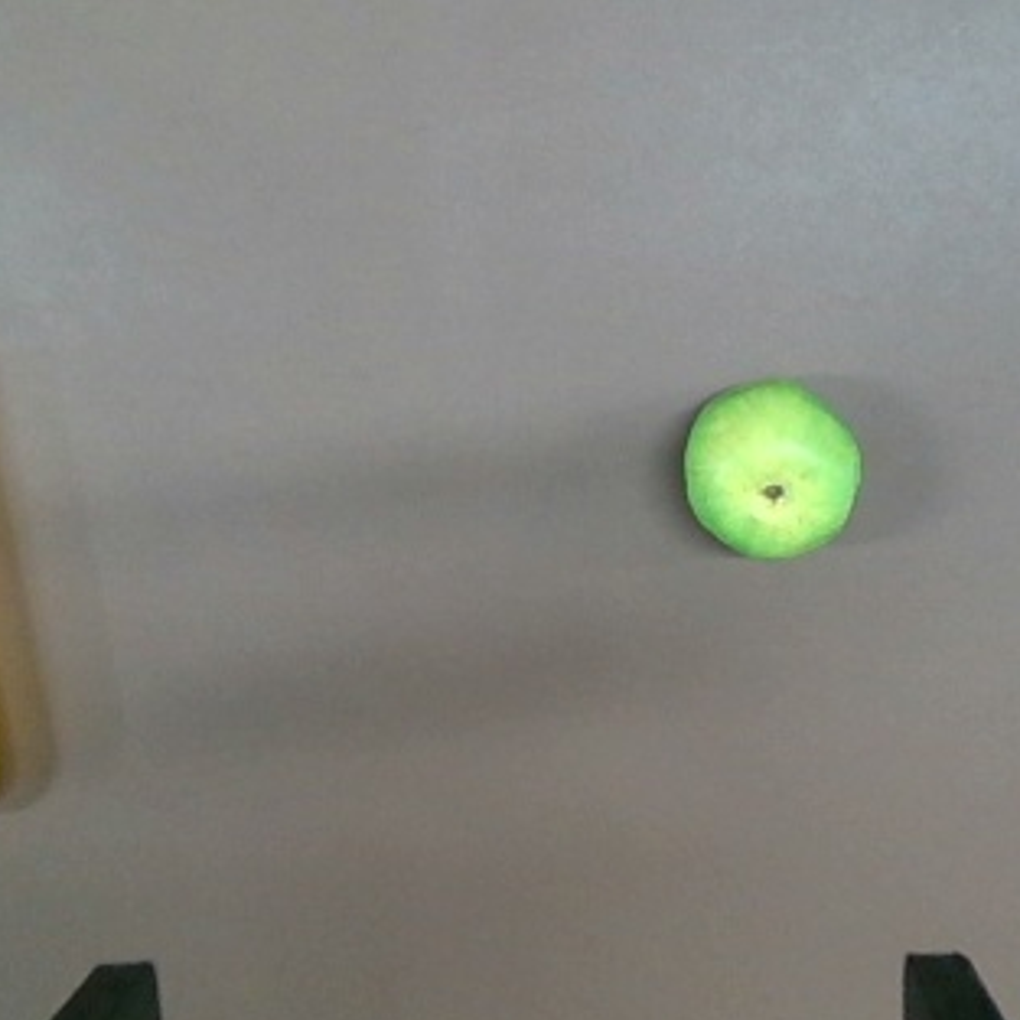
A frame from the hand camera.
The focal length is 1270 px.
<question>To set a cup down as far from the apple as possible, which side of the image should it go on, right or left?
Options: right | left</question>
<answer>left</answer>
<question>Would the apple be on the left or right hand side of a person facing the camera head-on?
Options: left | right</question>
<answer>left</answer>
